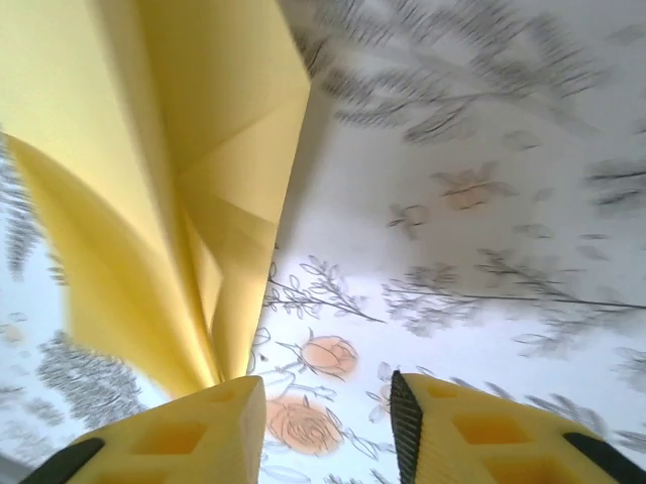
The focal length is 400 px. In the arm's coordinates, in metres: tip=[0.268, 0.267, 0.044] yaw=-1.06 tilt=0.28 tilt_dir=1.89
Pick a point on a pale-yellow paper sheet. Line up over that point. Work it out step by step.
Pale-yellow paper sheet: pixel (151, 113)
Going straight down, the gripper lands at: (359, 315)
Gap right in the image ≈ -0.060 m
Gap up in the image ≈ 0.061 m
Image right, in the arm's axes = (cos(yaw), sin(yaw)) = (cos(-1.06), sin(-1.06)) = (0.489, -0.872)
Image up, in the arm's axes = (-sin(yaw), cos(yaw)) = (0.872, 0.489)
Move = gap right × image right + gap up × image up = -0.060 × (0.489, -0.872) + 0.061 × (0.872, 0.489) = (0.024, 0.082) m
Goal = tip + move = (0.268, 0.267) + (0.024, 0.082) = (0.292, 0.349) m
Length of the move = √(0.024² + 0.082²) = 0.085 m
Already lined up (within 0.02 m)? 0.085 ≥ 0.02, so no
